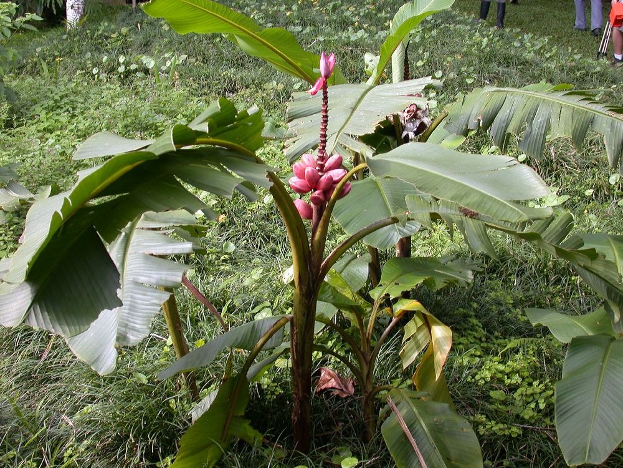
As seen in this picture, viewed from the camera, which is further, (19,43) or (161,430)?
(19,43)

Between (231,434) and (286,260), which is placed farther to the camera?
(286,260)

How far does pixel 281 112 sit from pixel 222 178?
13.6 feet

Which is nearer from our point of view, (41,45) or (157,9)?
(157,9)

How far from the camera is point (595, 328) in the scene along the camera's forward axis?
2.34 m

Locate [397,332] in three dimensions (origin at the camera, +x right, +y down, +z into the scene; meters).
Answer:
(0.45, 0.52, 2.97)

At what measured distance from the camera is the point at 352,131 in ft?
7.06

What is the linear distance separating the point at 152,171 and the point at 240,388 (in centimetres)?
92

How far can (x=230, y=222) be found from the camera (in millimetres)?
4098

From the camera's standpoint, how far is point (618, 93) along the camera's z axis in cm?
595

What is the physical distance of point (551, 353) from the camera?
291 centimetres

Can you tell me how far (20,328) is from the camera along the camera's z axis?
9.95 ft

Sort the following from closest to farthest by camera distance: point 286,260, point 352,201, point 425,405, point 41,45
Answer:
point 425,405 → point 352,201 → point 286,260 → point 41,45

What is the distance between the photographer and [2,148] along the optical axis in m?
4.99

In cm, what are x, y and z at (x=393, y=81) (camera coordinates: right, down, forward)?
(44, -82, 304)

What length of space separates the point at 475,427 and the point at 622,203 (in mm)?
2611

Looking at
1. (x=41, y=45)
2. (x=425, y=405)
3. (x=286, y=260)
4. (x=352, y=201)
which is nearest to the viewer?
(x=425, y=405)

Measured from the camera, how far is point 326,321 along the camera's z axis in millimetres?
2211

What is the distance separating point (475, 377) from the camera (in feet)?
8.82

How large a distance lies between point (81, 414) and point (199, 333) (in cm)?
72

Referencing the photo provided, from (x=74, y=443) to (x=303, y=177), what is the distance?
4.99 feet

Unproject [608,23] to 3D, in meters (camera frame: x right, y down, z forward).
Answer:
(4.33, -3.06, 8.22)

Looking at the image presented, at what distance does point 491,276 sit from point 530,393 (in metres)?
1.15
